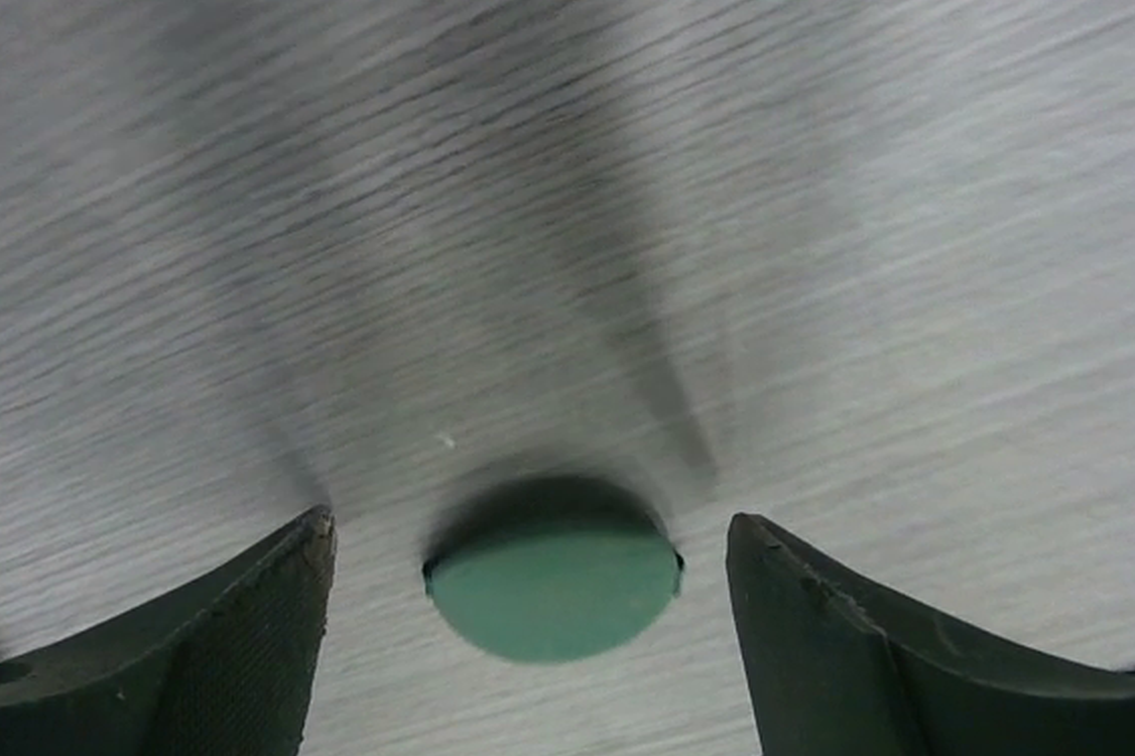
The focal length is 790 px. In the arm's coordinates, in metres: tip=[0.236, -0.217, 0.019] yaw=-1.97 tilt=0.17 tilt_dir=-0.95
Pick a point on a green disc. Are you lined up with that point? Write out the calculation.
Green disc: at (547, 593)
Going straight down, the gripper lands at: (538, 521)
Error right in the picture: about 0.002 m
Error up in the picture: about -0.020 m
Picture right, in the arm's axes = (cos(yaw), sin(yaw)) = (cos(-1.97), sin(-1.97)) = (-0.389, -0.921)
Picture up, in the arm's axes = (-sin(yaw), cos(yaw)) = (0.921, -0.389)
Move = error right * picture right + error up * picture up = 0.002 * (-0.389, -0.921) + (-0.020) * (0.921, -0.389) = (-0.019, 0.006) m
New position = tip + move = (0.236, -0.217) + (-0.019, 0.006) = (0.217, -0.211) m
Distance to move = sqrt((-0.019)^2 + 0.006^2) = 0.01992 m
Lined up (within 0.02 m)? 0.01992 < 0.02, so yes
